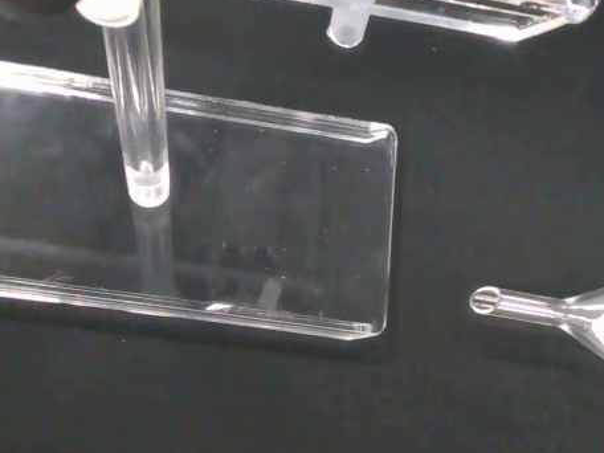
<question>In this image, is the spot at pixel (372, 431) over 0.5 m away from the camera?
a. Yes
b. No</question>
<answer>b</answer>
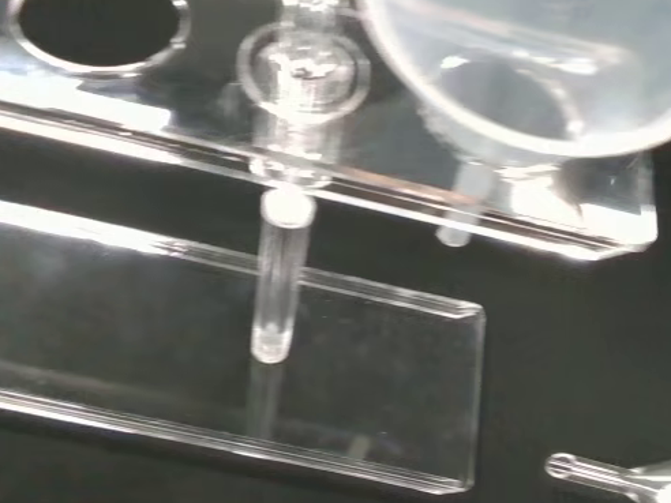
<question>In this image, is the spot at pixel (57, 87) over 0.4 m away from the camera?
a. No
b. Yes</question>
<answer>a</answer>
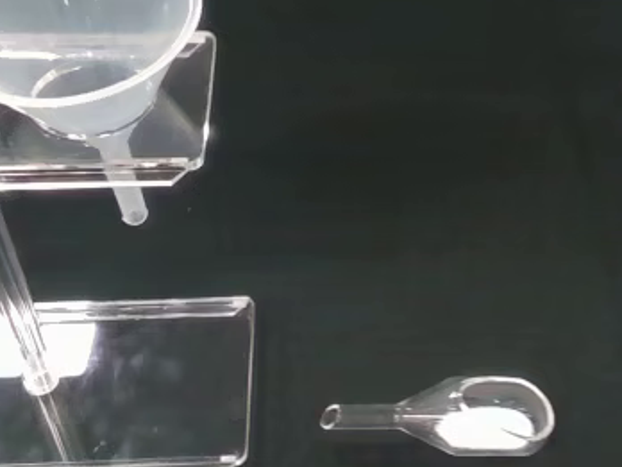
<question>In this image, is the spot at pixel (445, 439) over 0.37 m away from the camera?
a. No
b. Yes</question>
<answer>b</answer>
